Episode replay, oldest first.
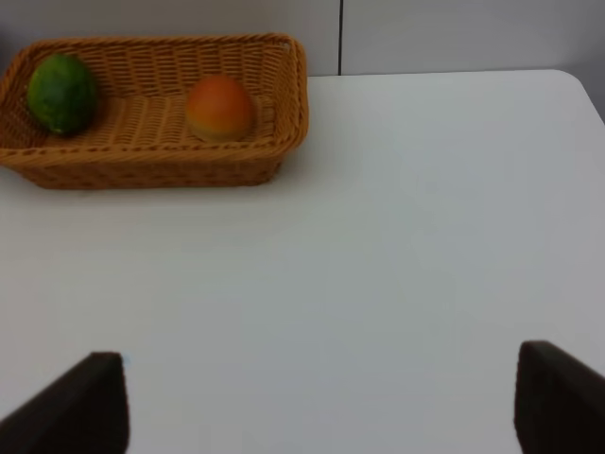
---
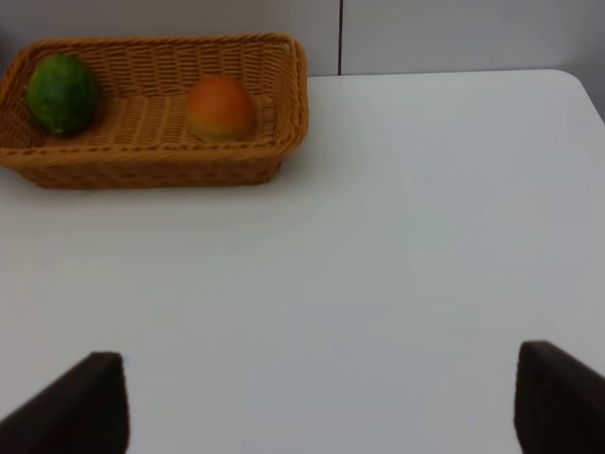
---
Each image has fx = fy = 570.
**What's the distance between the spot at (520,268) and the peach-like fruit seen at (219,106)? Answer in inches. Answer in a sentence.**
The vector from the spot at (520,268) to the peach-like fruit seen at (219,106) has a length of 12.0 in.

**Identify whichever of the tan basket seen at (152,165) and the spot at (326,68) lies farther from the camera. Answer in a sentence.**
Between the tan basket seen at (152,165) and the spot at (326,68), the greater distance from the camera belongs to the spot at (326,68).

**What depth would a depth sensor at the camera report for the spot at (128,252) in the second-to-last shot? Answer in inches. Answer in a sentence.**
The camera's distance to the spot at (128,252) in the second-to-last shot comes out to 19.3 in.

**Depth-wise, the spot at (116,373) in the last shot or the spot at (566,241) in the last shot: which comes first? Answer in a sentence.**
Out of the spot at (116,373) in the last shot and the spot at (566,241) in the last shot, closest to the camera is the spot at (116,373) in the last shot.

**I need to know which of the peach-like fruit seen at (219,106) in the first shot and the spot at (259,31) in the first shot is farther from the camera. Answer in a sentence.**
Between the peach-like fruit seen at (219,106) in the first shot and the spot at (259,31) in the first shot, the greater distance from the camera belongs to the spot at (259,31) in the first shot.

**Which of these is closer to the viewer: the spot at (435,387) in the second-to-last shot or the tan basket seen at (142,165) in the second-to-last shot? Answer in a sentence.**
Looking at the spot at (435,387) in the second-to-last shot and the tan basket seen at (142,165) in the second-to-last shot, what sits nearer the lens is the spot at (435,387) in the second-to-last shot.

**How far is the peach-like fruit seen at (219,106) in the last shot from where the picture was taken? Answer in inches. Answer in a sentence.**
The camera depth at the peach-like fruit seen at (219,106) in the last shot is 21.3 in.

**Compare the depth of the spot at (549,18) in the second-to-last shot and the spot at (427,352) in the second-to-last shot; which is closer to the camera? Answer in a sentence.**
Out of the spot at (549,18) in the second-to-last shot and the spot at (427,352) in the second-to-last shot, closest to the camera is the spot at (427,352) in the second-to-last shot.

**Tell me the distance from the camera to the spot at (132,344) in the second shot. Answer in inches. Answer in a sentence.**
The distance from the camera to the spot at (132,344) in the second shot is 16.8 in.

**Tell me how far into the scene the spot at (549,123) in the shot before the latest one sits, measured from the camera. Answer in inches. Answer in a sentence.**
The depth of the spot at (549,123) in the shot before the latest one is 23.5 in.

